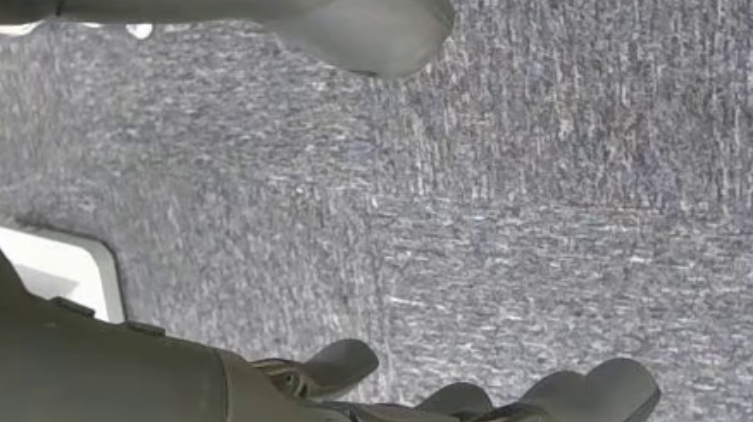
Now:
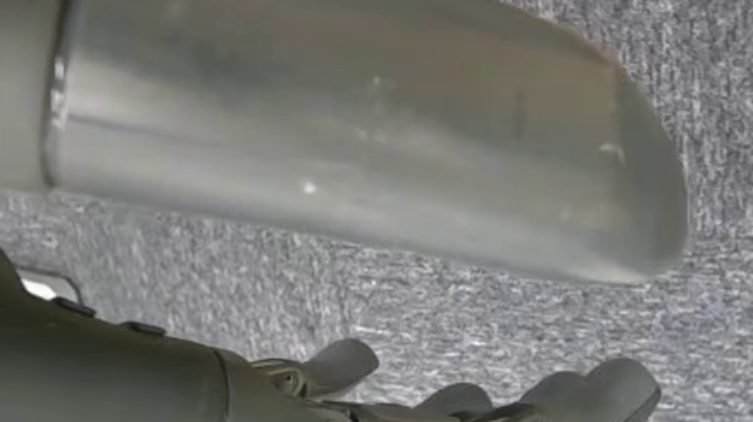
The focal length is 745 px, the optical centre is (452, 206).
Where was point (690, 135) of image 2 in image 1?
[742, 108]
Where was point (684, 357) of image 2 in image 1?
[727, 338]
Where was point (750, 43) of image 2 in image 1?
out of view
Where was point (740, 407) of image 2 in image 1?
out of view
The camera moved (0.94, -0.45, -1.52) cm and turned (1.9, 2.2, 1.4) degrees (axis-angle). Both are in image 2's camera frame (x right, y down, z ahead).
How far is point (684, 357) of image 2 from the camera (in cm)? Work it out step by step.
In image 1: (727, 338)
Lens distortion: small
With the camera's turn undone = (727, 338) rotated by (-1.9, -2.2, -1.4) degrees = (700, 355)
Shift in x = 700 - 684 = 16 px
Pixels from centre = 700 - 452 = 248 px
Depth = (focal length × move right - pixels from centre × move ahead) / shift = (745 × 0.94 - 248 × (-1.52)) / 16 = (700.3 - (-376.96)) / 16 = 1077.26 / 16 = 67.3 cm
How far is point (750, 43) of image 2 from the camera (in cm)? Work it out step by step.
In image 1: out of view, so can't triangulate
Depth by eye ≈ 59.0 cm
